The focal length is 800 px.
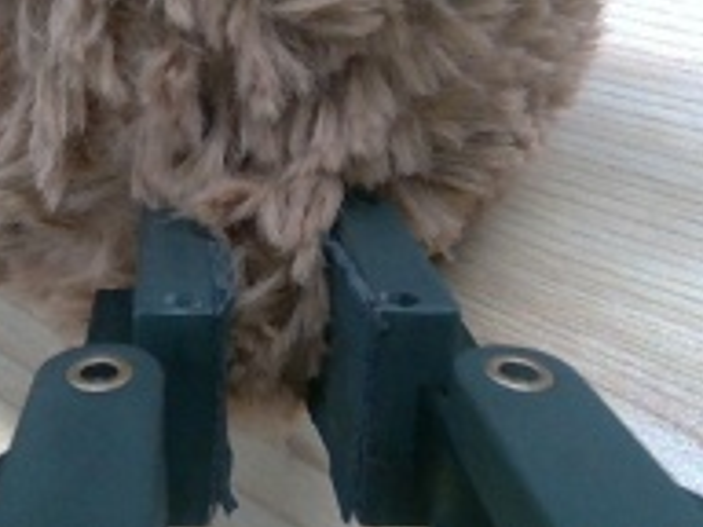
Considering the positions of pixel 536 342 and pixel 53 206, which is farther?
pixel 536 342

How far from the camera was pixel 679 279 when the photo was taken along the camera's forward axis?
14.1cm

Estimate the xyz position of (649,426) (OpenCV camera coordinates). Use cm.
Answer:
(4.2, 2.3, 12.7)

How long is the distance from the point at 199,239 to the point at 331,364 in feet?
0.063

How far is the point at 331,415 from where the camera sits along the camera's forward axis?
87mm

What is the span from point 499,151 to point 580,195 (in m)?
0.057

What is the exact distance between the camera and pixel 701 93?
0.543 ft

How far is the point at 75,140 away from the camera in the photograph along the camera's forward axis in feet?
0.272

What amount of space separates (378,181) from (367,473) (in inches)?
1.29

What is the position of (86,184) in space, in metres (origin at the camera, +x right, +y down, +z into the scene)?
(-0.030, -0.009, 0.086)

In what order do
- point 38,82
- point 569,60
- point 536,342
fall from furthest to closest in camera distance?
point 536,342 → point 569,60 → point 38,82

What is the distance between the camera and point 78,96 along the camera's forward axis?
80 mm

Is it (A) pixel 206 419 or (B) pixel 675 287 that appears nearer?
(A) pixel 206 419

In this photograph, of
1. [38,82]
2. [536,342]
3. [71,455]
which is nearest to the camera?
[71,455]

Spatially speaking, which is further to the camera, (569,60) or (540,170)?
(540,170)

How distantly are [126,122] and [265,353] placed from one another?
0.030m

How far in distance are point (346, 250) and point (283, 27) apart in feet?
0.078

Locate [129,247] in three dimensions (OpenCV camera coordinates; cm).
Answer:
(-2.6, -0.2, 9.0)

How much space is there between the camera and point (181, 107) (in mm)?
81

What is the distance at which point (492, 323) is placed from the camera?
14.0cm

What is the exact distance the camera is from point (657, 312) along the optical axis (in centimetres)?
13.8

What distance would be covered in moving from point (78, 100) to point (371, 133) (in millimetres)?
32

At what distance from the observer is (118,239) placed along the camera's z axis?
3.55 inches
